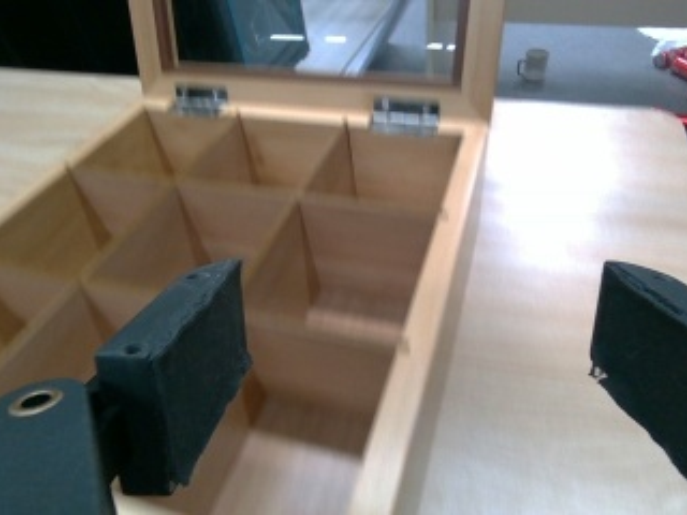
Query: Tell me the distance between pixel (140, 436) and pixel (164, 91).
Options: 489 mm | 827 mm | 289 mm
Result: 289 mm
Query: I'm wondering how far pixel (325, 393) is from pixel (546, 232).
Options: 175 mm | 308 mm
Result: 175 mm
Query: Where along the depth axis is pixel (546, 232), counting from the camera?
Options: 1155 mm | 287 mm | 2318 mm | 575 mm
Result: 287 mm
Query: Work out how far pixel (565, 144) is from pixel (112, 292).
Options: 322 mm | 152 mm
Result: 322 mm
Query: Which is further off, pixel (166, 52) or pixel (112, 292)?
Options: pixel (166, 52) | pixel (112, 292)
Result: pixel (166, 52)
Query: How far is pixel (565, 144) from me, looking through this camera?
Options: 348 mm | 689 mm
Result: 348 mm
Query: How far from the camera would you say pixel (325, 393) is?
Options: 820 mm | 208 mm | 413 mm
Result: 208 mm
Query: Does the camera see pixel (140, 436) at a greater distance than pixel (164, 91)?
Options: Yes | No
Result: No
